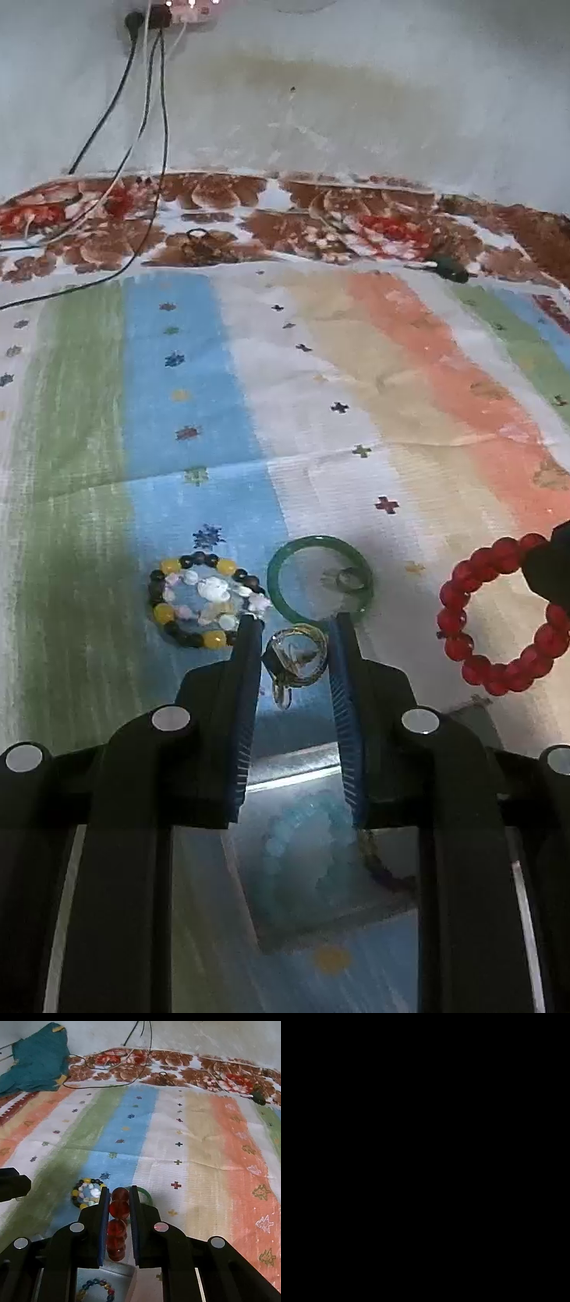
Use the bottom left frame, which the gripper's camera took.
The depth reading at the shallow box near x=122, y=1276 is 0.22 m.
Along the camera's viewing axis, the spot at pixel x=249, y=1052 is 0.72 m out.
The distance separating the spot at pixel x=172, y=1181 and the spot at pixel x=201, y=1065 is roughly 0.68 m.
